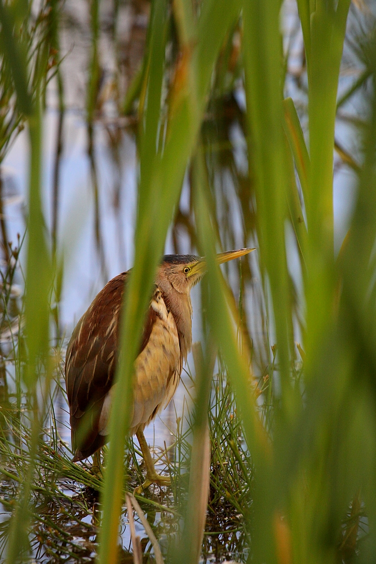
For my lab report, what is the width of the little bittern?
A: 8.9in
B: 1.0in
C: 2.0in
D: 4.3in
D
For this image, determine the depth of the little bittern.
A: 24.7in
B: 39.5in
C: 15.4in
B
